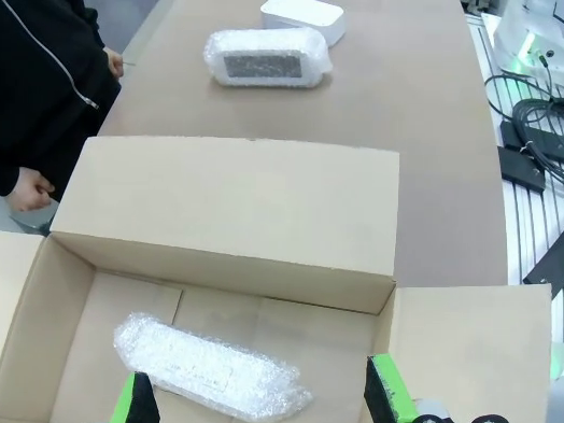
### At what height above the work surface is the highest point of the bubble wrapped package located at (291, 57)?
Its top is 7.9 centimetres up.

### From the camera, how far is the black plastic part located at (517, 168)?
The black plastic part located at (517, 168) sits about 54.0 centimetres away.

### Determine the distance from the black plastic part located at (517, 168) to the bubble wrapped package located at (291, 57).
About 43.8 centimetres.

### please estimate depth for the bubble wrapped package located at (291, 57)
Approximately 47.1 centimetres.

